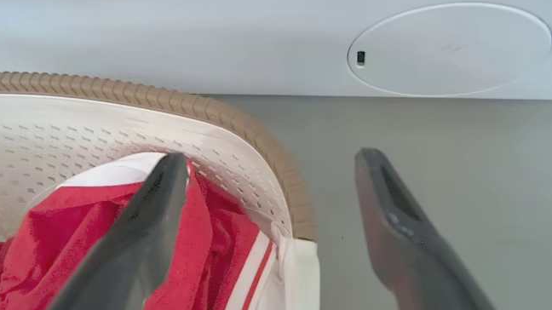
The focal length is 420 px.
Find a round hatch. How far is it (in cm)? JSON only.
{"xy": [449, 48], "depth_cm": 21.1}
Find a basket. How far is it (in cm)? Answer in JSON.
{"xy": [60, 84], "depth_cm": 20.8}
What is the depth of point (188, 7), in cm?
20.3
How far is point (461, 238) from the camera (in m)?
0.27
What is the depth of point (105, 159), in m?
0.24
